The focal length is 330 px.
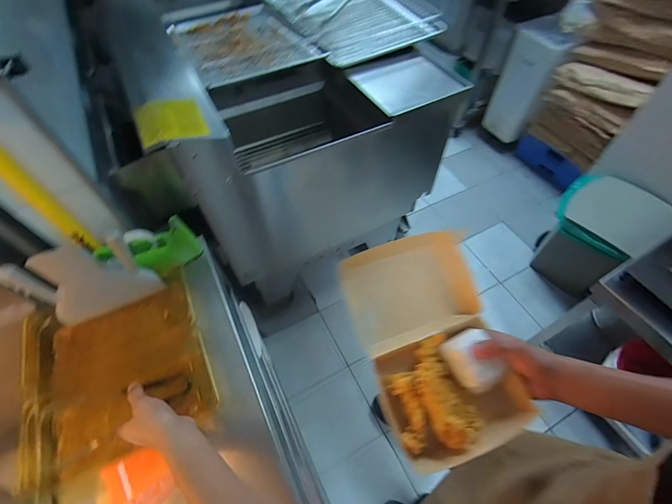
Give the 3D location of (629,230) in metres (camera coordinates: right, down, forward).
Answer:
(1.313, -0.096, 1.465)

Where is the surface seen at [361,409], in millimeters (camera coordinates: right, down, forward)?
(105, 642, 1337)

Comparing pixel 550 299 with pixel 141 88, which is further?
pixel 550 299

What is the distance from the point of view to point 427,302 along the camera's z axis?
1.581 ft

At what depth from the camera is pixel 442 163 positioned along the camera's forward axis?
2168mm

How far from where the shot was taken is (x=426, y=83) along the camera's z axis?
3.565ft

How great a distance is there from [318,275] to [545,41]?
182.8cm

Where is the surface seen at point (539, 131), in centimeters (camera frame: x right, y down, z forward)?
(125.5, -74.6, 201.8)

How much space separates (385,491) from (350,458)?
160 mm

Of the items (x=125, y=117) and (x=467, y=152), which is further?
(x=467, y=152)

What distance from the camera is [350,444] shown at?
125.6 cm

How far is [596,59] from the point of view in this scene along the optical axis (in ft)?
5.647

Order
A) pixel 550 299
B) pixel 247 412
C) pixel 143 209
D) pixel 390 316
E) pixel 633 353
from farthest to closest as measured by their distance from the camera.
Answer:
pixel 550 299
pixel 633 353
pixel 143 209
pixel 247 412
pixel 390 316

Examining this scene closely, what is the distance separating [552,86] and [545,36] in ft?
0.927

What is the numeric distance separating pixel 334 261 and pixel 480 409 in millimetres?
1204

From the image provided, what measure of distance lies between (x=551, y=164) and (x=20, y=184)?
2416 mm

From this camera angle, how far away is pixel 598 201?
1.527 m

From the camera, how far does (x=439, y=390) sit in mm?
388

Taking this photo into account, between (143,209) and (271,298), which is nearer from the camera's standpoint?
(143,209)

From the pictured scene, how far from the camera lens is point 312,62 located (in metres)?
1.099

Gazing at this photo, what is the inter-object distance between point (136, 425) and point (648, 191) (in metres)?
2.077

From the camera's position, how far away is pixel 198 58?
1150 mm

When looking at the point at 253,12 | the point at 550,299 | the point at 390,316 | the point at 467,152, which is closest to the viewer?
the point at 390,316
